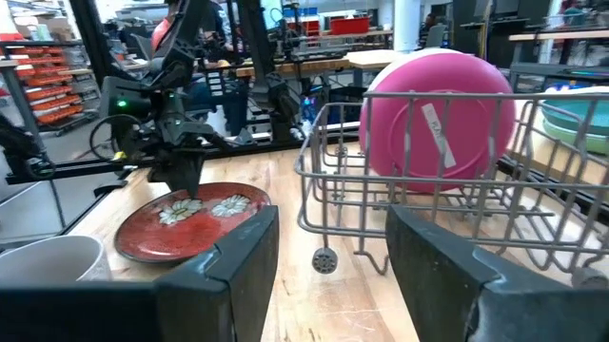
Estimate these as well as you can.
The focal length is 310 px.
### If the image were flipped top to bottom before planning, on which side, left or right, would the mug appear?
Left.

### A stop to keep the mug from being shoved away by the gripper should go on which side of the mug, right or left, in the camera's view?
Left.

